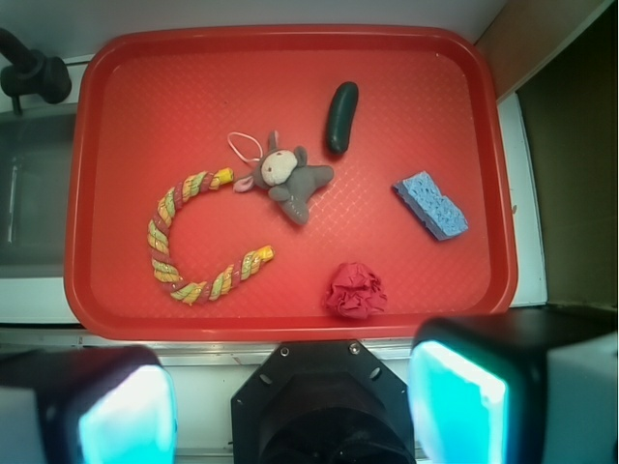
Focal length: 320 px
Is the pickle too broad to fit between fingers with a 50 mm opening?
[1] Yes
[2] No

2

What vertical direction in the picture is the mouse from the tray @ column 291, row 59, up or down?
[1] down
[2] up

1

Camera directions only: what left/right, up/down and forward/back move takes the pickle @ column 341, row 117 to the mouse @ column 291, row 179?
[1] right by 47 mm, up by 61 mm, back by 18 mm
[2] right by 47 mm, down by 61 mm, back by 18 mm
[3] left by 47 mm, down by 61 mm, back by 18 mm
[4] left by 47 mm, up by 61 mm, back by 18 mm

3

